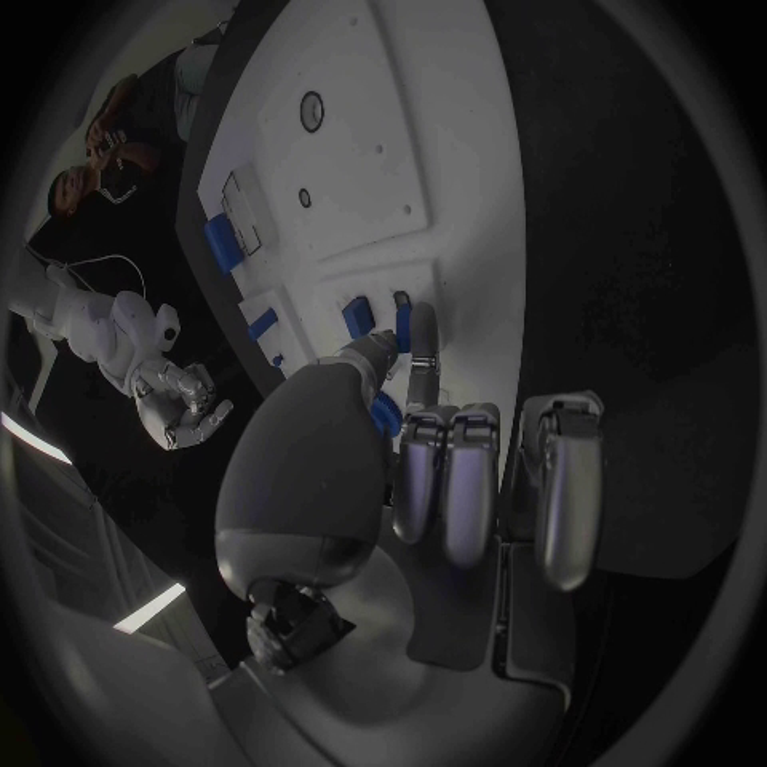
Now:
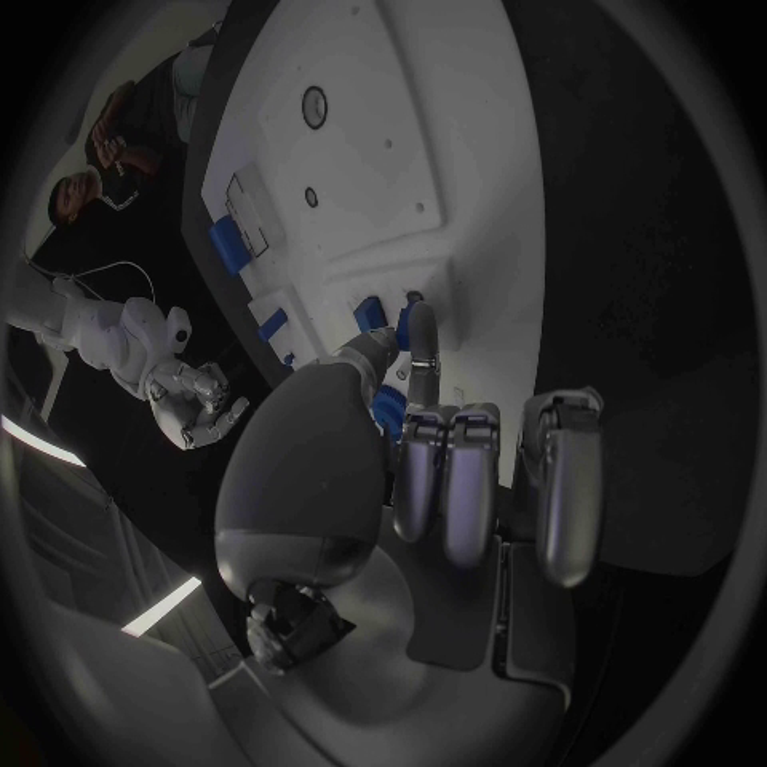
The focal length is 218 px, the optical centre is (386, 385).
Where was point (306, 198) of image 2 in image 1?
[299, 199]
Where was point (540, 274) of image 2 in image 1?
[523, 275]
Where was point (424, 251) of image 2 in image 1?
[411, 253]
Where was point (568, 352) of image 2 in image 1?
[551, 353]
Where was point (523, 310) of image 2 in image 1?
[506, 311]
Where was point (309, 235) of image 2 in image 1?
[301, 235]
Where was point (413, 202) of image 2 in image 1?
[401, 204]
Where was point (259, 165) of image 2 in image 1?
[256, 164]
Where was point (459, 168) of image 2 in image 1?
[446, 173]
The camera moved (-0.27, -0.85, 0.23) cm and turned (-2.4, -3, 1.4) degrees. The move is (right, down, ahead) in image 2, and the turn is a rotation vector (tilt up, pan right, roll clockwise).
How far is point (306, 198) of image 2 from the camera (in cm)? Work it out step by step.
In image 1: (299, 199)
Lens distortion: too large to triangulate
Estimated depth ~ 15.3 cm
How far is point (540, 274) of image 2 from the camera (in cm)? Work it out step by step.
In image 1: (523, 275)
Lens distortion: too large to triangulate
Estimated depth ~ 10.7 cm
